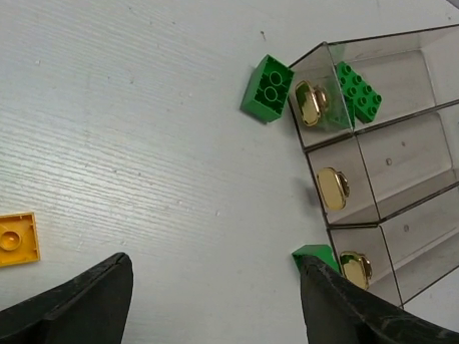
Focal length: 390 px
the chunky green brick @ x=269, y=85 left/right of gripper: right
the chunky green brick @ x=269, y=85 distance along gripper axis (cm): 23.3
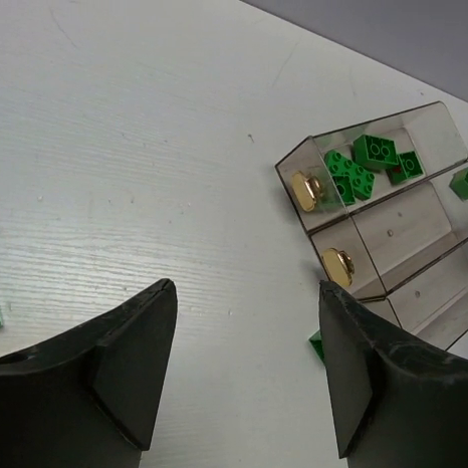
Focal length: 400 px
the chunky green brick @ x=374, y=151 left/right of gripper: right
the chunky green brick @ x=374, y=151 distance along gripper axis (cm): 29.0
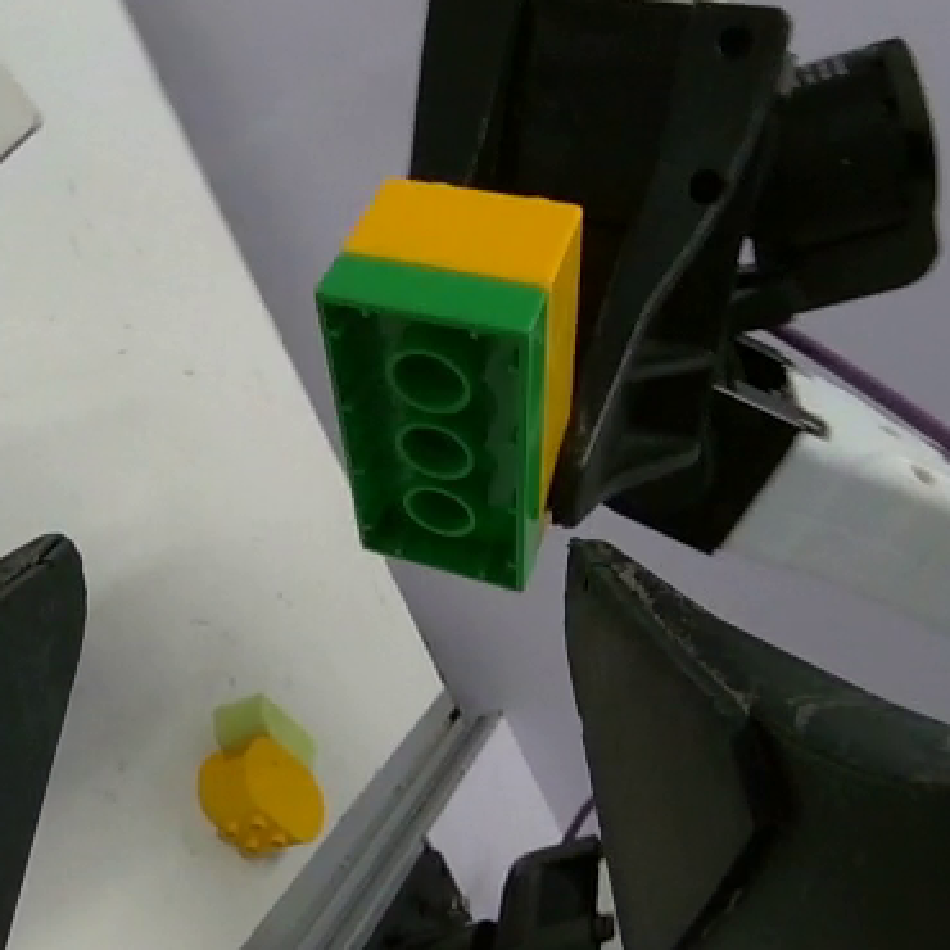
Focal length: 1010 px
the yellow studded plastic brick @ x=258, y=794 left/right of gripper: left
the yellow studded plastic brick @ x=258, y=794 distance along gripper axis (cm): 9.5
